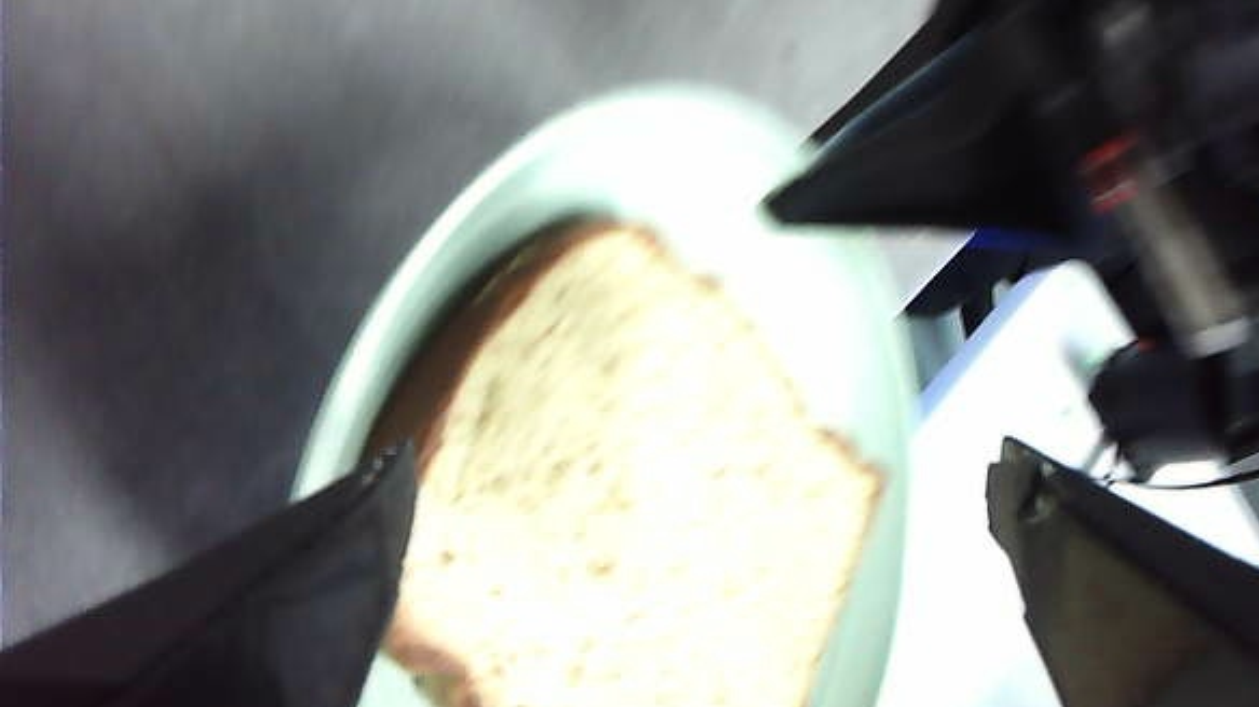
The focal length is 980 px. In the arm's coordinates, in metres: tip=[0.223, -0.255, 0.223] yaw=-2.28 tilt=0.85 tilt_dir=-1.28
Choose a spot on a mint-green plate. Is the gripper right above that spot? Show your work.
Mint-green plate: at (673, 156)
Where the gripper would land: (605, 494)
Offset right in the picture ~ 0.027 m
Offset up in the picture ~ 0.078 m
Picture right, in the arm's axes = (cos(yaw), sin(yaw)) = (cos(-2.28), sin(-2.28)) = (-0.651, -0.759)
Picture up, in the arm's axes = (-sin(yaw), cos(yaw)) = (0.759, -0.651)
Move = offset right * picture right + offset up * picture up = 0.027 * (-0.651, -0.759) + 0.078 * (0.759, -0.651) = (0.042, -0.071) m
New position = tip + move = (0.223, -0.255) + (0.042, -0.071) = (0.265, -0.326) m
Distance to move = sqrt(0.042**2 + (-0.071)**2) = 0.082 m
Lined up (within 0.02 m)? 0.082 >= 0.02, so no
